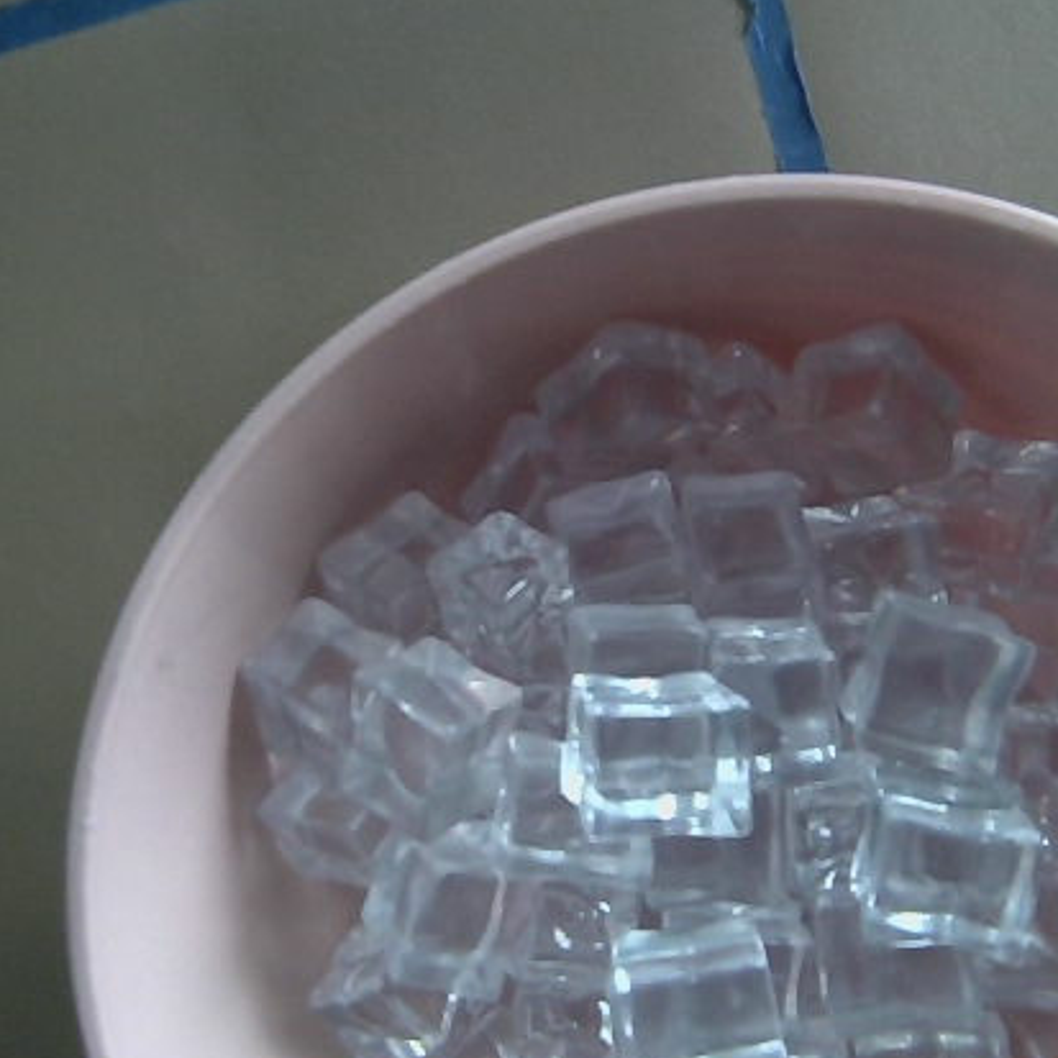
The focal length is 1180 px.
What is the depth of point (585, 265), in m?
0.17
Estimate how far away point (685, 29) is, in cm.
25.6
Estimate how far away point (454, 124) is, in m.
0.26
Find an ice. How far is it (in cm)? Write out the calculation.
Pixel: (698, 1015)
Edges: (616, 1027), (773, 1006)
Apparent size = √((773 - 616)² + (1027 - 1006)²) = 158 px
True size ≈ 2.7 cm
Distance = focal length · true size / apparent size = 1180 · 2.7 / 158 = 20.2 cm
